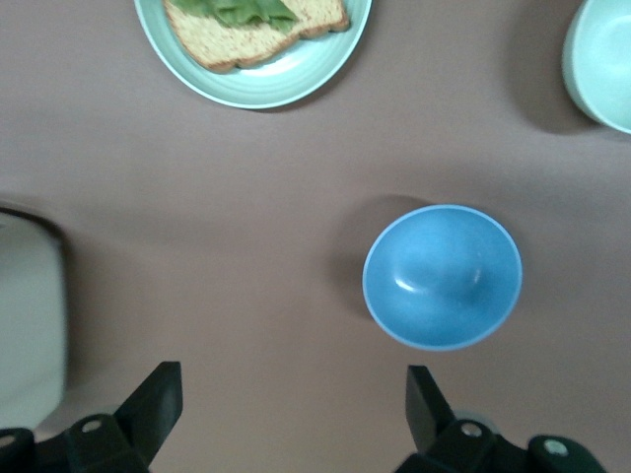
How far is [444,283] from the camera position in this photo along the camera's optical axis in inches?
14.73

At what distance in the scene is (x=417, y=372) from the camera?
0.459 ft

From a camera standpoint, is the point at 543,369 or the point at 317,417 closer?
the point at 543,369

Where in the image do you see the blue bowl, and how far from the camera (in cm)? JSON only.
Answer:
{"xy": [444, 278], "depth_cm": 37.3}

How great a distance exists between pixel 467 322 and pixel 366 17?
28.1 centimetres

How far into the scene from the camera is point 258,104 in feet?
1.076

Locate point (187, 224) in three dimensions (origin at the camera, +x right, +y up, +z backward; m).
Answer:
(-0.134, 0.017, -0.391)

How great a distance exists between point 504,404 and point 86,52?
0.554 metres

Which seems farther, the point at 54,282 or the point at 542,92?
the point at 54,282

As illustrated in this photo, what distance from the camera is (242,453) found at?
18.38 inches

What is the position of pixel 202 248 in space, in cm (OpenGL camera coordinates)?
(-12.1, -0.8, -39.7)

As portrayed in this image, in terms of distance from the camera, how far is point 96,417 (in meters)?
0.108

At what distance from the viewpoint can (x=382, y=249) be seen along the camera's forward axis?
1.178 feet

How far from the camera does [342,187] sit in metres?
0.368

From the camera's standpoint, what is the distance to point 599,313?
0.380m

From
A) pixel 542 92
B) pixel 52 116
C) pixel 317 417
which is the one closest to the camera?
pixel 542 92

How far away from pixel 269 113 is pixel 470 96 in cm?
18.1

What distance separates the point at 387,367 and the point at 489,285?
0.143 m
